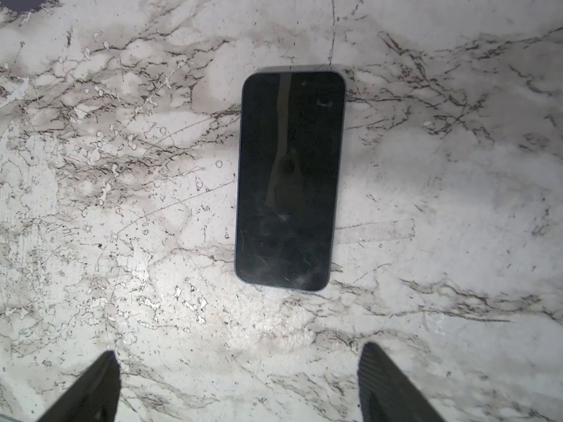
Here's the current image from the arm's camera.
The estimated depth of point (439, 239) from the camera is 8.7 inches.
The image puts the flat phone located at (289, 179) at a depth of 8.2 inches.
Point (410, 0) has a depth from the camera of 8.1 inches.
